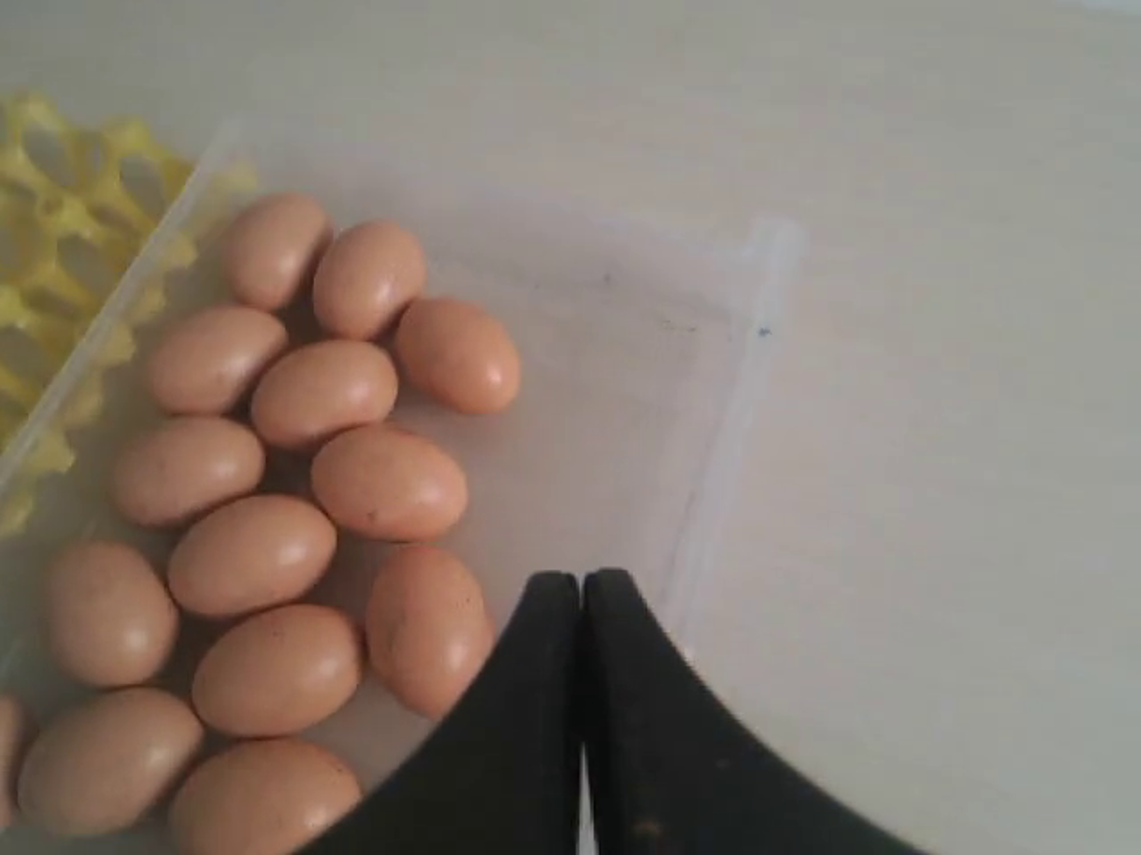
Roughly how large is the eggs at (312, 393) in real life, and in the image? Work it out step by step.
True size ≈ 5.7 cm
Opposite edges: (249, 416), (392, 366)
Size in the image = √((392 - 249)² + (416 - 366)²) = 151 px
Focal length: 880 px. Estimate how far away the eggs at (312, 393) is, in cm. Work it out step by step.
Depth = focal length · true size / size in the image = 880 · 5.7 / 151 = 33.2 cm
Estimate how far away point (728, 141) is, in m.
0.448
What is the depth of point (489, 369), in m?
0.343
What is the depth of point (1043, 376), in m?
0.393
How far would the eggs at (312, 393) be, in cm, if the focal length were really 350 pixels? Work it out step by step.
Depth = focal length · true size / size in the image = 350 · 5.7 / 151 = 13.2 cm
